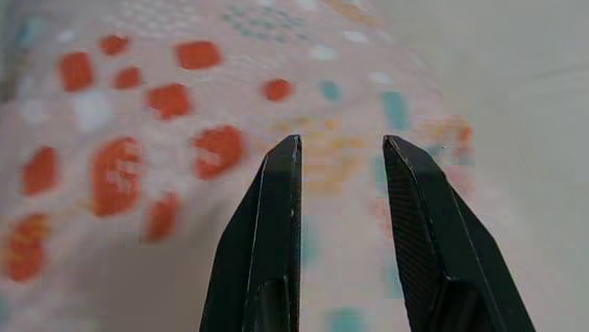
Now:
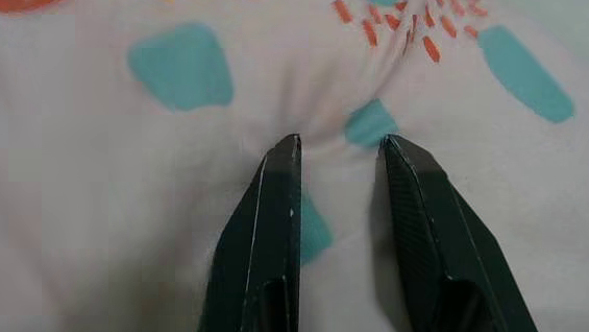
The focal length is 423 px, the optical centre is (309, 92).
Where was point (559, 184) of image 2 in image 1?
hidden
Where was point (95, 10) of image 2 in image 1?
hidden
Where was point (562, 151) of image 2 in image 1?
hidden
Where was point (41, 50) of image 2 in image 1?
hidden
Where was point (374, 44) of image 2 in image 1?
hidden
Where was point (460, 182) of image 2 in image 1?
hidden
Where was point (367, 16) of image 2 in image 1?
hidden
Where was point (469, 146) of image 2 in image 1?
hidden
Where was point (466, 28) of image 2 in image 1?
hidden
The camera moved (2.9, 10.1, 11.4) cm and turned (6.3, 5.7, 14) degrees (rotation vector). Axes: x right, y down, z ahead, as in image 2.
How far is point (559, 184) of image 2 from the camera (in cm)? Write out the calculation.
Match in image 1: hidden, so can't triangulate
Depth ≈ 11.2 cm
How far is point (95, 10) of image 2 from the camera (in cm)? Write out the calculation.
Match in image 1: hidden, so can't triangulate
Depth ≈ 11.2 cm
